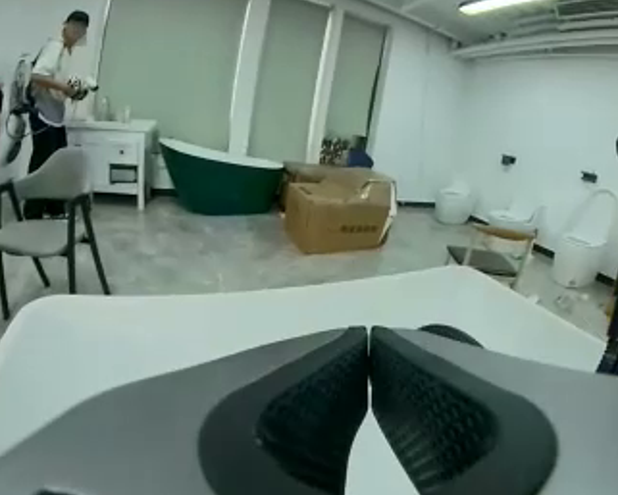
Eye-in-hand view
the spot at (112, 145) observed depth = 249.2 centimetres.
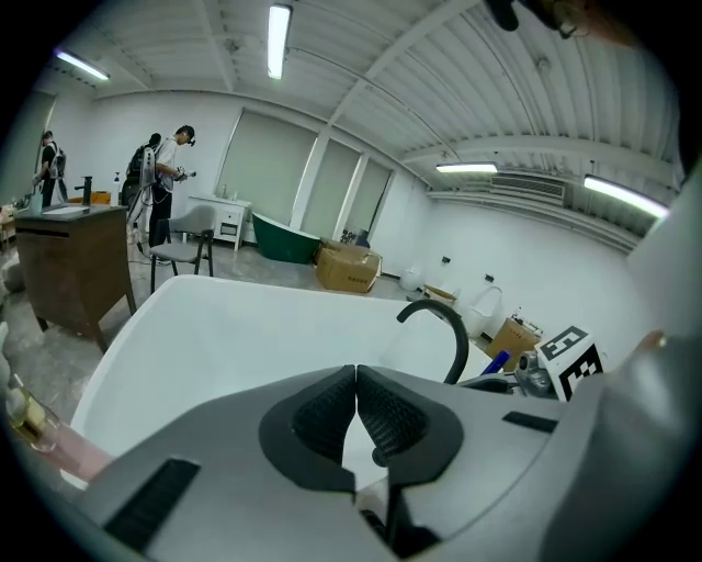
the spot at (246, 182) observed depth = 256.0 centimetres.
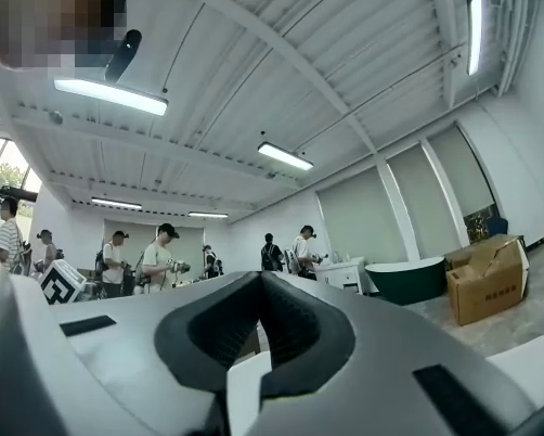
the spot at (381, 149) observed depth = 299.4 centimetres.
